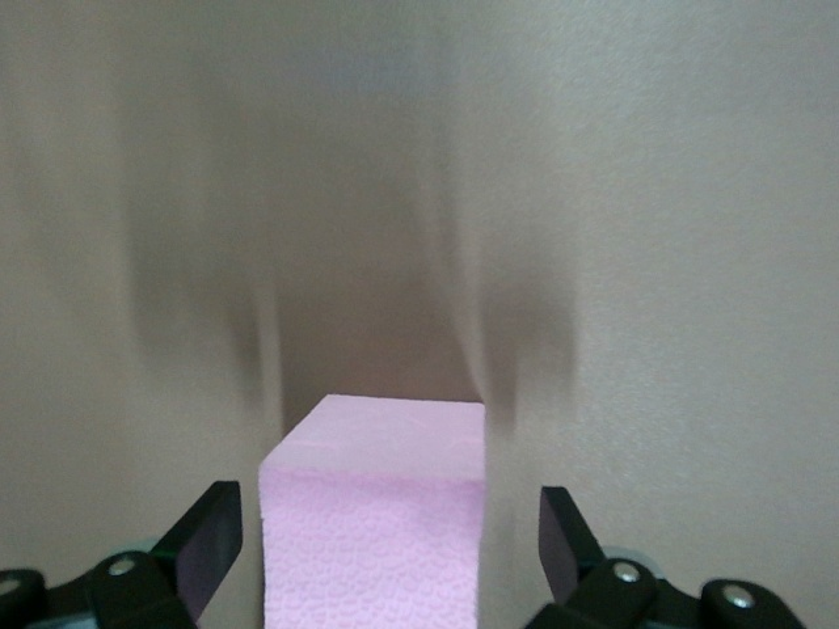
Starting from the current fingertip position, how should the arm move in the gripper frame to reach the pink foam cube in centimeters? Digits only. Count right and up and forward as positive. -> -0.2, 1.9, -3.9
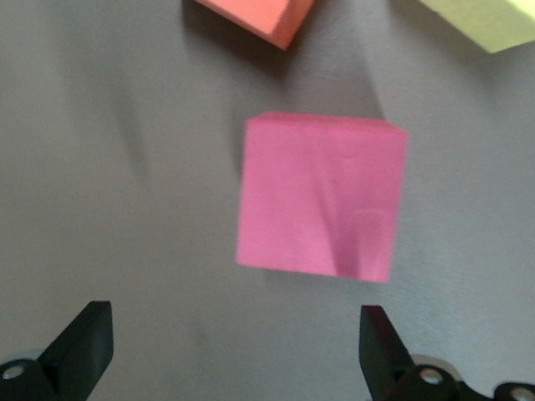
Starting from the current fingertip position, how should the arm move in the gripper frame to reach the magenta-pink foam cube seen at (320, 197) in centimeters? Digits only. Positive means right and up and forward. -> 3.2, 5.1, 0.3
